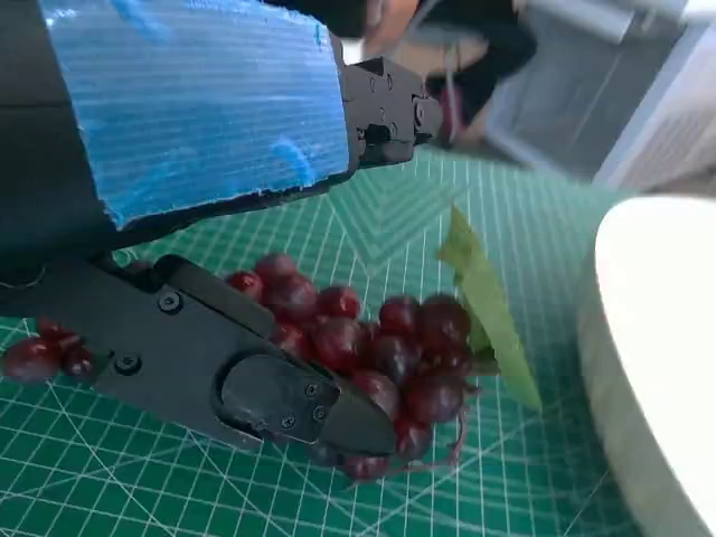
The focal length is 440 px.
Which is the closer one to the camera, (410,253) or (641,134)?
(410,253)

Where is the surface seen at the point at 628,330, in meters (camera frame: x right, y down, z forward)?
(0.156, 0.034, 0.249)

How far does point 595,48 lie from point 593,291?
1665 millimetres

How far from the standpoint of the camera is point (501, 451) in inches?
7.91

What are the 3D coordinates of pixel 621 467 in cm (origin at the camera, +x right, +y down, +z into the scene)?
(10.3, 7.6, 16.9)

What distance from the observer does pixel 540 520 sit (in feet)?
0.59

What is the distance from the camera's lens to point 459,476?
0.19m

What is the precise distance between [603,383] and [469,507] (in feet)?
0.25

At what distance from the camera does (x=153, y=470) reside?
17.5cm

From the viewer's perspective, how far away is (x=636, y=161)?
66.38 inches

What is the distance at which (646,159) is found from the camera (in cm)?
170.8

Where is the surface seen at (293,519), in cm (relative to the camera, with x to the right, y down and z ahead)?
(-2.5, 9.7, 17.0)

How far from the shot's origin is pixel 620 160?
1601 millimetres

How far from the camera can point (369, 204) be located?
0.33 meters

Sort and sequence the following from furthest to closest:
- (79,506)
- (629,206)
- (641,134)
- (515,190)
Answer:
(641,134) → (515,190) → (629,206) → (79,506)

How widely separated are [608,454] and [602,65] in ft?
5.62

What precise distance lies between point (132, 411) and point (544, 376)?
8.04 inches

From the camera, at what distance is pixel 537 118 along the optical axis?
1769 millimetres

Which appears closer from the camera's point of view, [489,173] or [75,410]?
[75,410]

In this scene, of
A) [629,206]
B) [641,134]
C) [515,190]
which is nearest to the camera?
[629,206]

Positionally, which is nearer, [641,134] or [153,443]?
[153,443]

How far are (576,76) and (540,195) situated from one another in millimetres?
1519

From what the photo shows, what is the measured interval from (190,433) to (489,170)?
0.32 m
